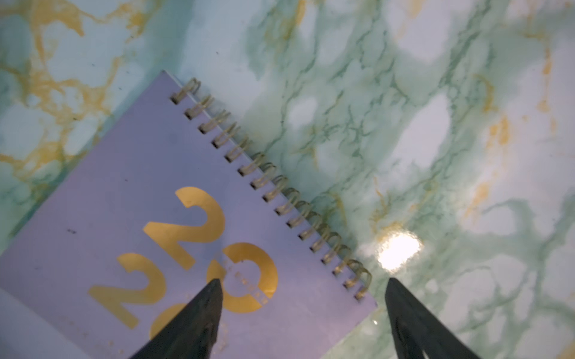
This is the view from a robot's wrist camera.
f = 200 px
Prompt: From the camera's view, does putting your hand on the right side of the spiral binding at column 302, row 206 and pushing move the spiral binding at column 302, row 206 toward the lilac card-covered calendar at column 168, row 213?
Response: Yes

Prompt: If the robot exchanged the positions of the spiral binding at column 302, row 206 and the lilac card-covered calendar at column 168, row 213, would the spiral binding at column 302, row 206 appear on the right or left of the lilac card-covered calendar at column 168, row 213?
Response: Left

